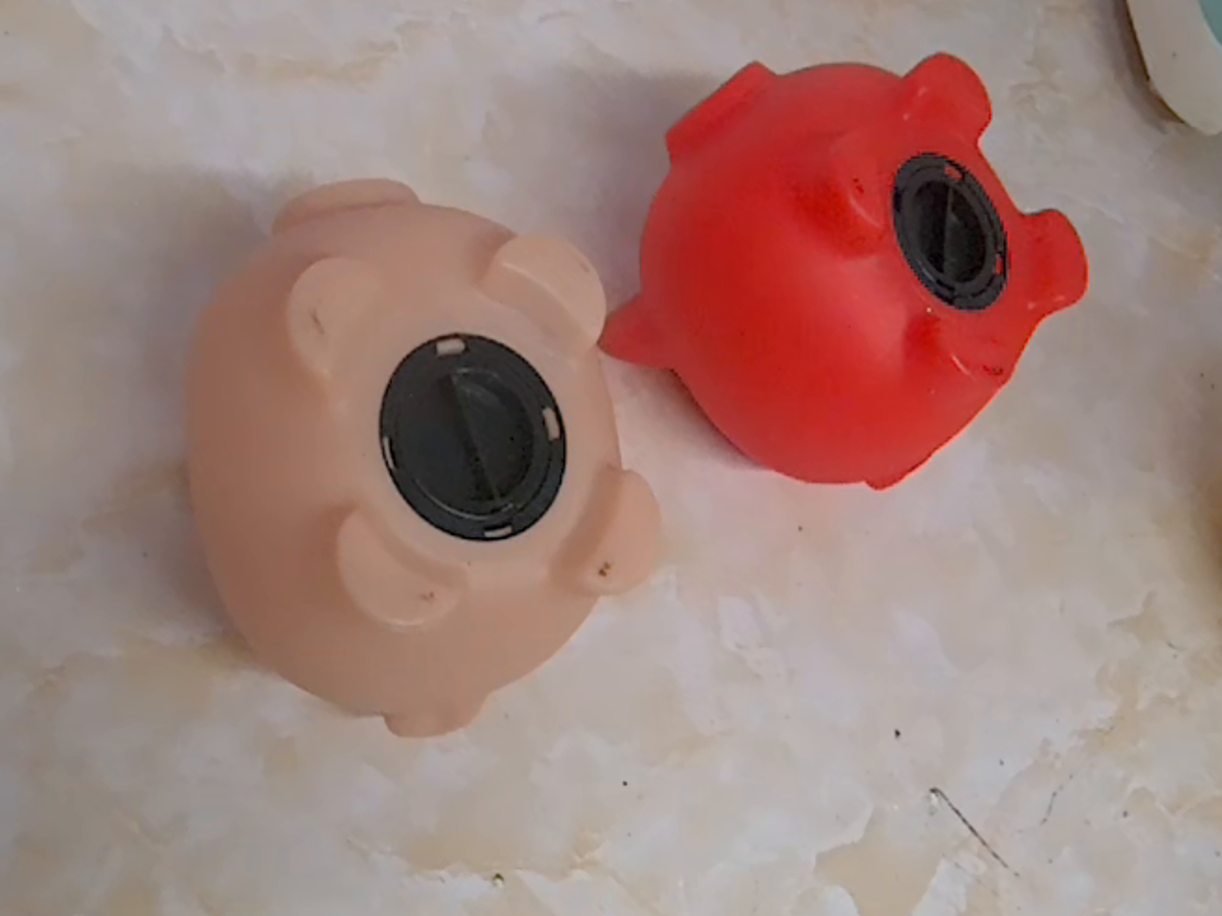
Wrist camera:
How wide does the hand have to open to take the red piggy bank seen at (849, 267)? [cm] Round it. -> roughly 11 centimeters
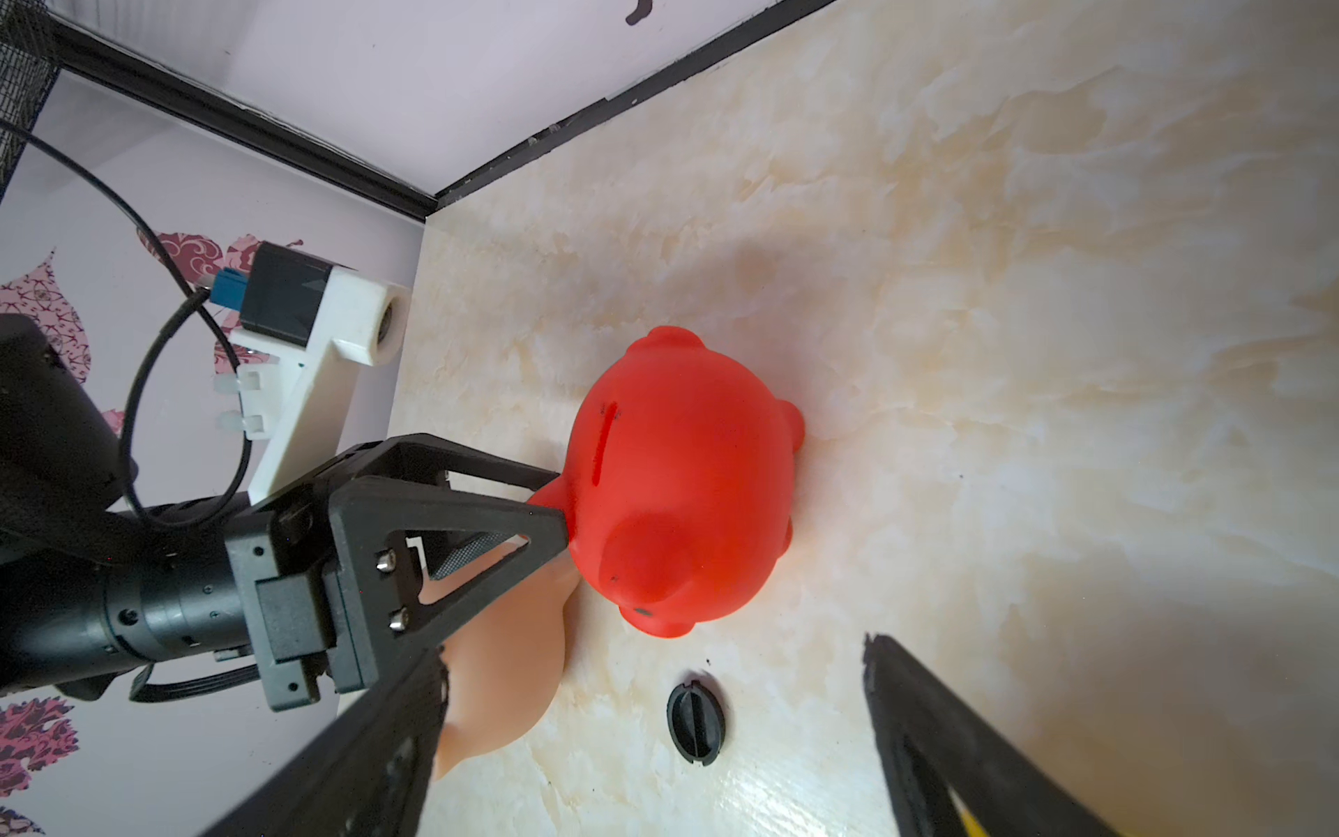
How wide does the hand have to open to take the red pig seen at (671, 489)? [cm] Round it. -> roughly 10 centimeters
